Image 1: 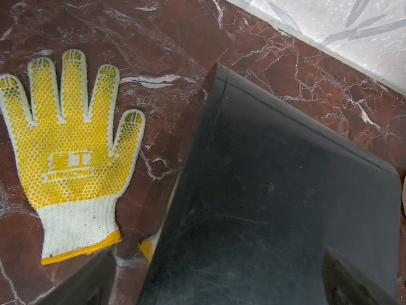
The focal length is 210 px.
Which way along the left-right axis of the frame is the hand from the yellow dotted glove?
Right.

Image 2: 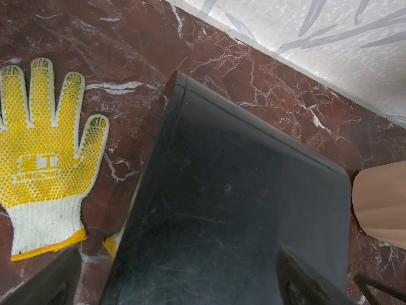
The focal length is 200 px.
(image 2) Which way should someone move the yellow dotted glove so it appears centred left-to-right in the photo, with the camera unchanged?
Right.

